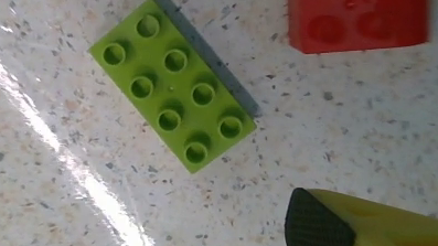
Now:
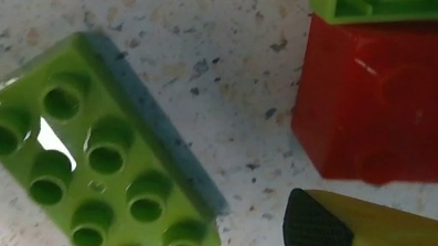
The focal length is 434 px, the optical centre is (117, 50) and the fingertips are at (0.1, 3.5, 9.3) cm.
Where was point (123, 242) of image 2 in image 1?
[191, 128]
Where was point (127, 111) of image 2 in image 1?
[185, 39]
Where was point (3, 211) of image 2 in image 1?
[112, 128]
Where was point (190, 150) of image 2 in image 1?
[227, 68]
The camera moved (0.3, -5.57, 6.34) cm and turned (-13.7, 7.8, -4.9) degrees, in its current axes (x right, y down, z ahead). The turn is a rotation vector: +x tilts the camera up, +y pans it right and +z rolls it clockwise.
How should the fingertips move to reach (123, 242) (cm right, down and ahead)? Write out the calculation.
Same point in image 1: (191, 128)
Lens distortion: small
Corrected for the turn = (191, 128) rotated by (13.7, -7.8, 4.9) degrees = (128, 26)
Disparity in y = 26 − 242 = -216 px
Pixels from centre = 26 − 50 = -24 px
Depth = (focal length × move down − pixels from centre × move ahead) / disparity = (434 × (-5.57) − (-24) × 6.34) / (-216) = (-2417.38 − (-152.16)) / (-216) = -2265.22 / (-216) = 10.5 cm
Right of the camera = (x − centre x) × depth / focal length = (123 − 117) × 10.5 / 434 = 0.1 cm
Down from the camera = (y − centre y) × depth / focal length = (242 − 50) × 10.5 / 434 = 4.6 cm
From the fingertips = (right, down, depth) − fingertips = (0.1, 4.6, 10.5) − (0.1, 3.5, 9.3) = (0.0, 1.1, 1.2) cm
Is that point where the fingertips would close? maybe
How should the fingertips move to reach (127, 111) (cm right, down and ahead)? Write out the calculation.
Same point in image 1: (185, 39)
Lens distortion: small
Corrected for the turn = (185, 39) rotated by (13.7, -7.8, 4.9) degrees = (132, -63)
Disparity in y = -63 − 111 = -174 px
Pixels from centre = -63 − 50 = -113 px
Depth = (focal length × move down − pixels from centre × move ahead) / disparity = (434 × (-5.57) − (-113) × 6.34) / (-174) = (-2417.38 − (-716.42)) / (-174) = -1700.96 / (-174) = 9.8 cm
Right of the camera = (x − centre x) × depth / focal length = (127 − 117) × 9.8 / 434 = 0.2 cm
Down from the camera = (y − centre y) × depth / focal length = (111 − 50) × 9.8 / 434 = 1.4 cm
From the fingertips = (right, down, depth) − fingertips = (0.2, 1.4, 9.8) − (0.1, 3.5, 9.3) = (0.1, -2.1, 0.5) cm
Is that point where the fingertips would close? maybe
